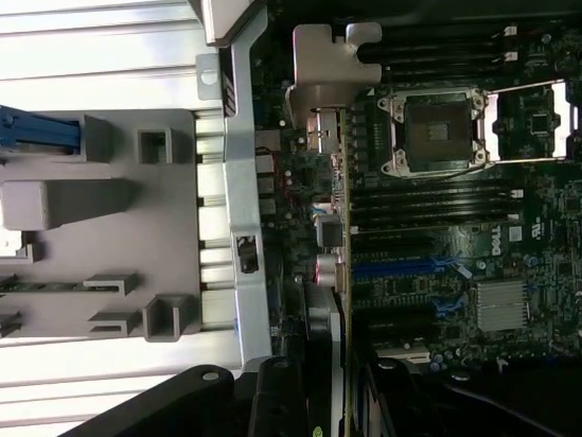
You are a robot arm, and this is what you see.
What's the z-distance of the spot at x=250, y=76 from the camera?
22.8 centimeters.

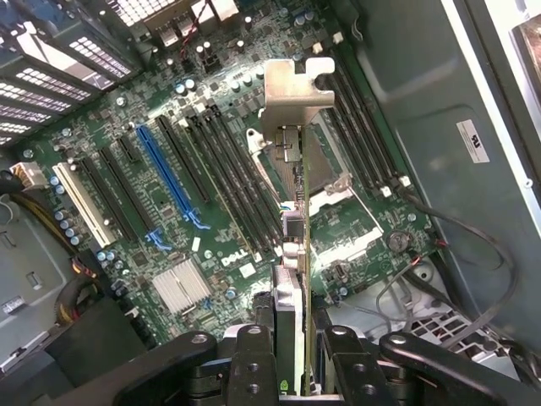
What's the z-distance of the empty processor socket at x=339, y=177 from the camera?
31.9 centimeters.

